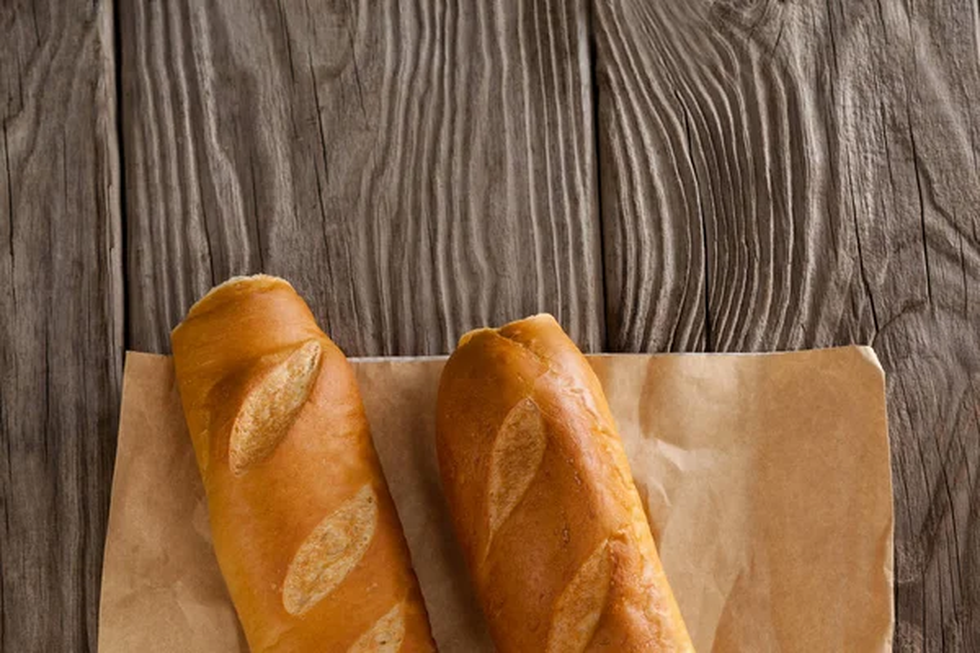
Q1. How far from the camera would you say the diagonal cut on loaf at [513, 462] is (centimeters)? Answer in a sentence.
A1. The estimated depth of the diagonal cut on loaf at [513, 462] from the camera is 64.4 centimeters.

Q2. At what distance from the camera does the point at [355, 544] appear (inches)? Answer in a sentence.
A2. From where the picture was taken, the point at [355, 544] is about 25.2 inches away.

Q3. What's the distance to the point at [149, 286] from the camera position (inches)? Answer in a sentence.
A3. Measured from the camera, the point at [149, 286] is 27.7 inches away.

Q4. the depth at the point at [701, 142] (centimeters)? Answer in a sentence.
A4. From the viewpoint of this photo, the point at [701, 142] is 73.7 centimeters away.

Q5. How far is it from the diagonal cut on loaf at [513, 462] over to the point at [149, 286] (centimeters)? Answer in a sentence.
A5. The diagonal cut on loaf at [513, 462] and the point at [149, 286] sit about 20.2 centimeters from each other.

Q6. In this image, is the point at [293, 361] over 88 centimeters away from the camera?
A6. No

